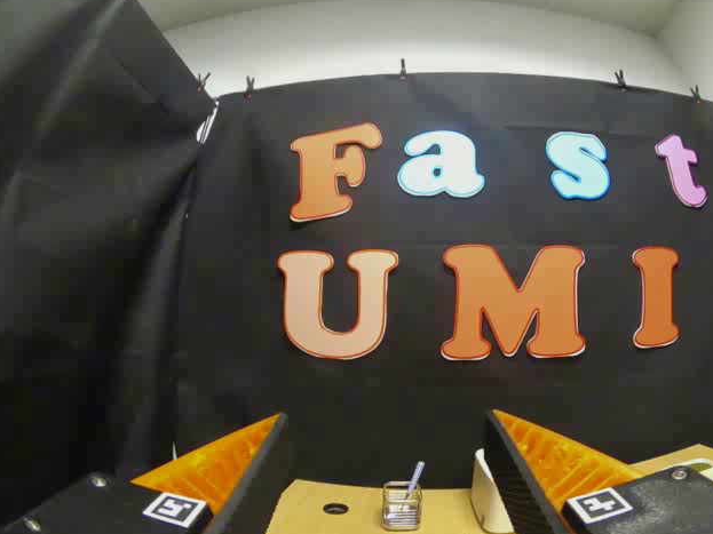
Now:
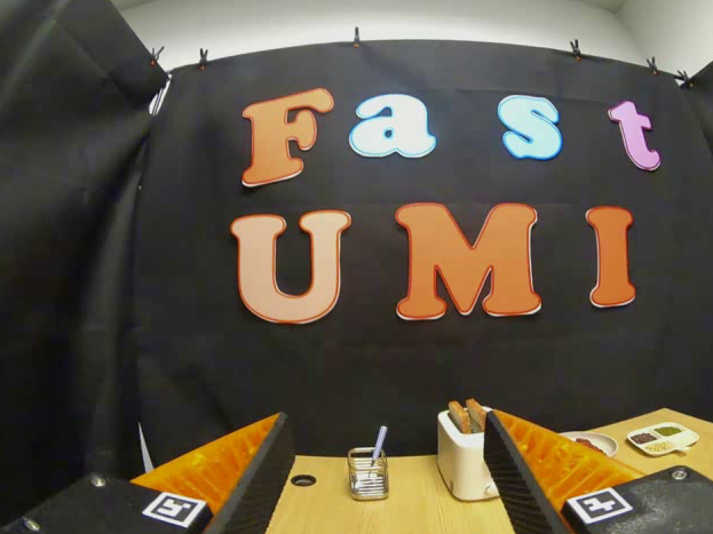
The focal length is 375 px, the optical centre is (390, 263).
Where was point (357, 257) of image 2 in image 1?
[404, 297]
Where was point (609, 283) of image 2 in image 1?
[653, 324]
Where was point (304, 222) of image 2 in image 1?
[352, 260]
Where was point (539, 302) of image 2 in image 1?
[583, 344]
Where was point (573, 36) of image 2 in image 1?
[617, 65]
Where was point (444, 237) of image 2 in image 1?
[491, 279]
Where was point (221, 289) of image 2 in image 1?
[265, 322]
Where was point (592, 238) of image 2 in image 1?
[637, 279]
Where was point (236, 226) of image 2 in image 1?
[283, 261]
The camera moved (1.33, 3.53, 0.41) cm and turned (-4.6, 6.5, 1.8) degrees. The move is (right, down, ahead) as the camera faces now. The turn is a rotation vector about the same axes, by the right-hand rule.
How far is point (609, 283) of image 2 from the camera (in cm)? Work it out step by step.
Match in image 1: (653, 324)
Lens distortion: too large to triangulate
Estimated depth ≈ 90.1 cm
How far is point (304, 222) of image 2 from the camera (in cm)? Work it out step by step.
Match in image 1: (352, 260)
Lens distortion: too large to triangulate
Estimated depth ≈ 88.4 cm
